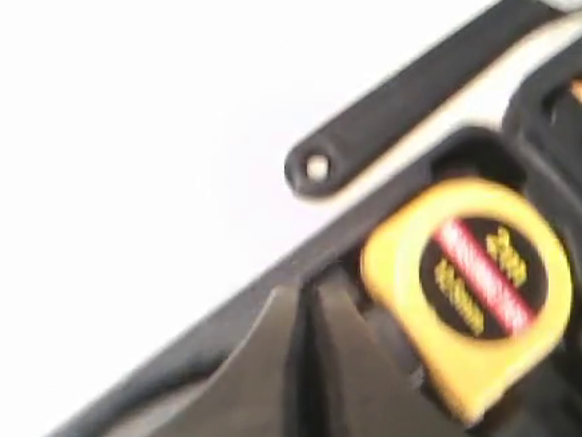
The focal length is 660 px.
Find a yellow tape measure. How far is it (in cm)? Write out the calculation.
Location: (470, 277)
Opposite edges: (409, 334), (555, 234)
Size in pixels = sqrt((555 - 409)**2 + (334 - 234)**2) = 177 px
Physical size ~ 6.1 cm
Distance from the camera = focal length * physical size / size in pixels = 660 * 6.1 / 177 = 22.7 cm
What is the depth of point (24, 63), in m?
0.255
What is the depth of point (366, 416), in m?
0.074
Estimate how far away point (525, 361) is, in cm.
21.0
